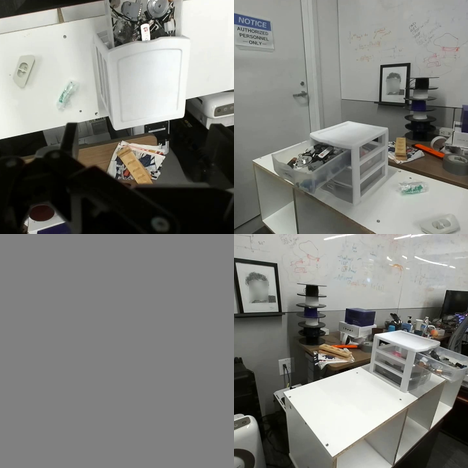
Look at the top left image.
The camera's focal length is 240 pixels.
From where this photo was taken, how far away is the packet seen at 67,94? Tell me briefly.
Somewhere near 66.8 centimeters.
From where this photo was taken, how far away is the wooden block seen at 133,165? Tell me briefly.
Somewhere near 84.2 centimeters.
From where this photo was taken, how far away is the dresser seen at 150,82? Tell me briefly.
Somewhere near 50.3 centimeters.
From where this photo was taken, how far away is the point at 8,12? Tell me briefly.
Somewhere near 122.6 centimeters.
From where this photo was taken, how far away is the point at 174,134? Tell me briefly.
Somewhere near 153.5 centimeters.
From where this photo was taken, how far away is the point at 105,136? Tell me briefly.
Somewhere near 127.2 centimeters.
